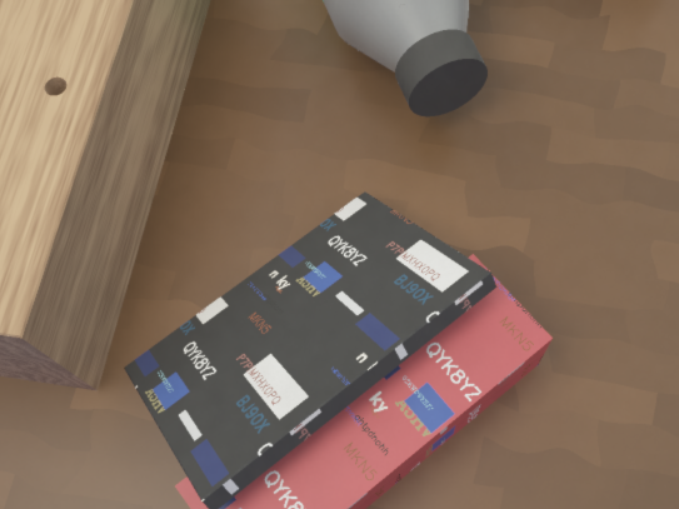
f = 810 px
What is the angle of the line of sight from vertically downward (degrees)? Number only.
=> 25
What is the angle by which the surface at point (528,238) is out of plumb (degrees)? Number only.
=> 90
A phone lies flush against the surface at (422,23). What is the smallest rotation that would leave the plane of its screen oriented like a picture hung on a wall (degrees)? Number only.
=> 61
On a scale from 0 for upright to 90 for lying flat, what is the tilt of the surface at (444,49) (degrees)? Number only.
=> 89
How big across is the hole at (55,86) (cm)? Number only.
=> 0.7
